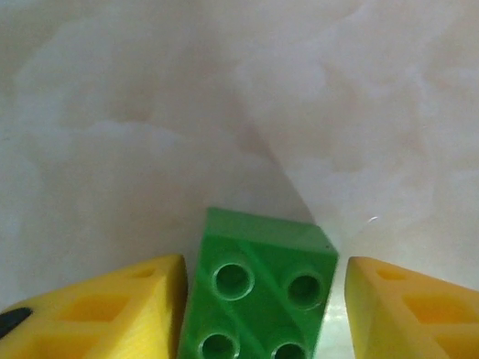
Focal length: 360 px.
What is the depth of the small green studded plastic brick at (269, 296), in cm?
7.8
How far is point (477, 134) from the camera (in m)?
0.102
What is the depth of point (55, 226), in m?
0.094
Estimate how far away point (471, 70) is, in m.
0.100
